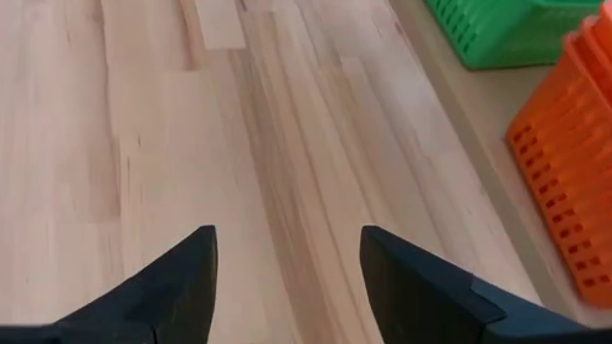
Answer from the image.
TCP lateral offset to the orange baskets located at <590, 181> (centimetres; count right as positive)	12
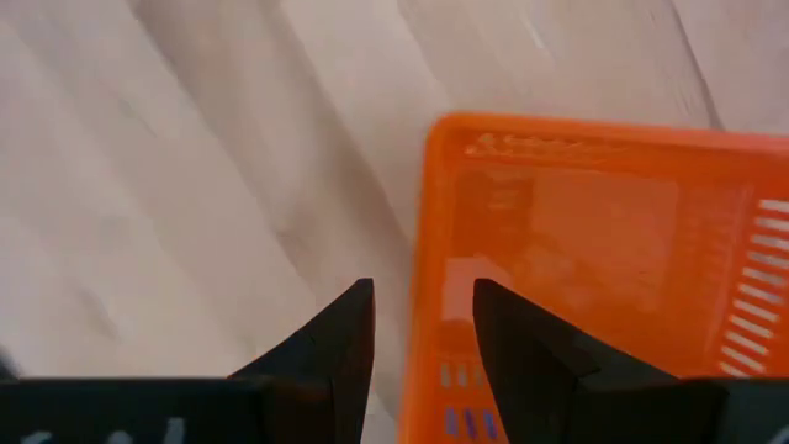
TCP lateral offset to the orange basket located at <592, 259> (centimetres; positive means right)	7
